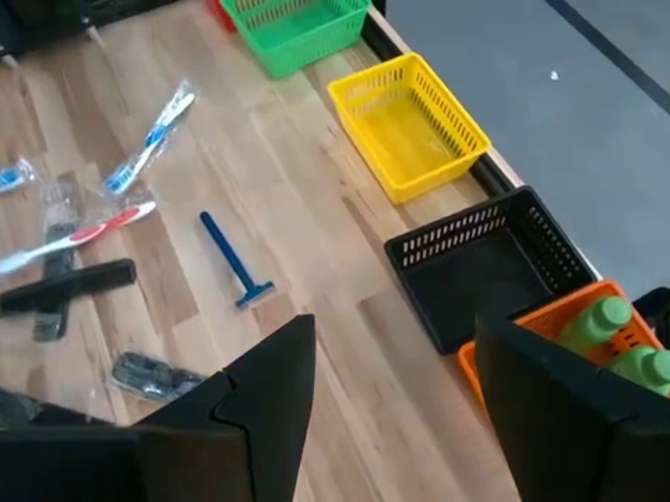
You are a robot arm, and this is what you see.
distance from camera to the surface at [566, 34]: 175 cm
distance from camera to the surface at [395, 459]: 38 cm
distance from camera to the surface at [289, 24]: 61 cm
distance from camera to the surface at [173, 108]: 54 cm
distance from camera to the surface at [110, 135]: 54 cm
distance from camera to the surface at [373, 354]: 41 cm
